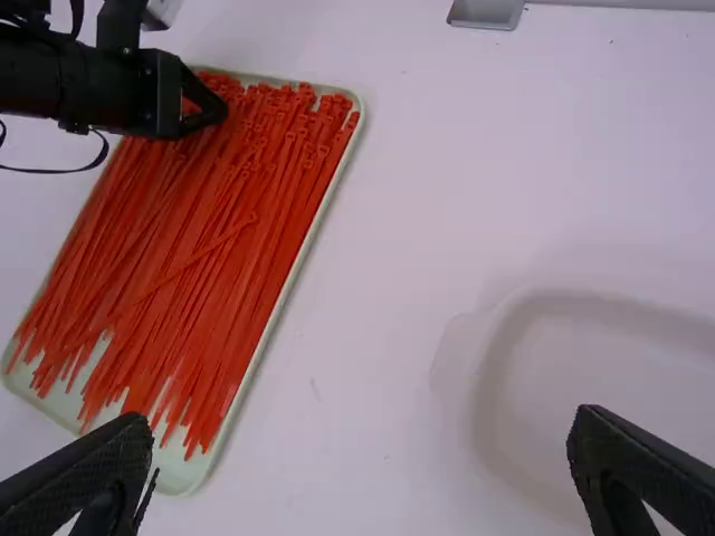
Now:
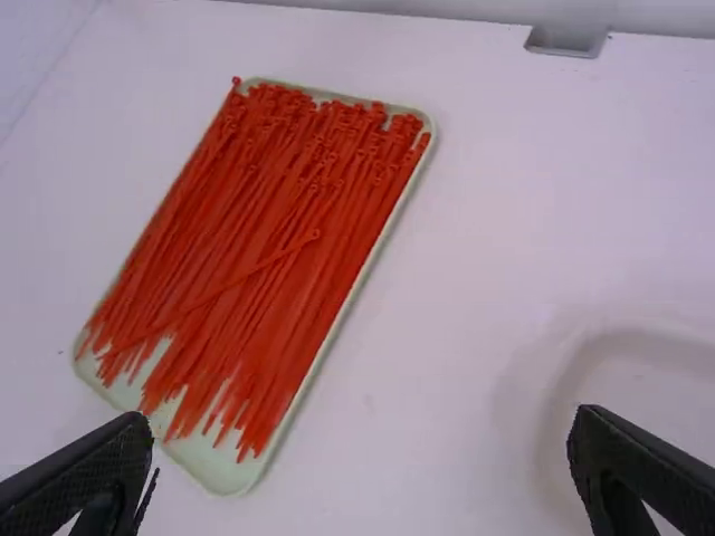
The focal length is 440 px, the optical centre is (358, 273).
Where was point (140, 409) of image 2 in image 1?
[80, 416]
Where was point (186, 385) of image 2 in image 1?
[127, 387]
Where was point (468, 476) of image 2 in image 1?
[414, 447]
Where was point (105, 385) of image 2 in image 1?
[40, 396]
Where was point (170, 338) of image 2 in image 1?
[107, 340]
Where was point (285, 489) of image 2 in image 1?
[236, 481]
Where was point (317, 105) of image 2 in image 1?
[245, 89]
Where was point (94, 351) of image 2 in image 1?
[26, 361]
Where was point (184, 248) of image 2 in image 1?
[116, 246]
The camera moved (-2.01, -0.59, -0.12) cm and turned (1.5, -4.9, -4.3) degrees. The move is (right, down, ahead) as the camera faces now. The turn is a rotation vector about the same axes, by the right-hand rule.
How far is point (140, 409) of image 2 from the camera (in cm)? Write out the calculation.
In image 1: (80, 416)
Lens distortion: small
Corrected for the turn = (80, 416) rotated by (-1.5, 4.9, 4.3) degrees = (118, 402)
Parallax in x = 118 − 140 = -22 px
Pixels from centre = 118 − 358 = -240 px
Depth = (focal length × move right − pixels from centre × move ahead) / parallax = (440 × (-2.01) − (-240) × (-0.12)) / (-22) = (-884.4 − 28.8) / (-22) = -913.2 / (-22) = 41.5 cm
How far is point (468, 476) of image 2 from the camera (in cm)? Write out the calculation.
In image 1: (414, 447)
Lens distortion: small
Corrected for the turn = (414, 447) rotated by (-1.5, 4.9, 4.3) degrees = (439, 468)
Parallax in x = 439 − 468 = -29 px
Pixels from centre = 439 − 358 = 81 px
Depth = (focal length × move right − pixels from centre × move ahead) / parallax = (440 × (-2.01) − 81 × (-0.12)) / (-29) = (-884.4 − (-9.72)) / (-29) = -874.68 / (-29) = 30.2 cm
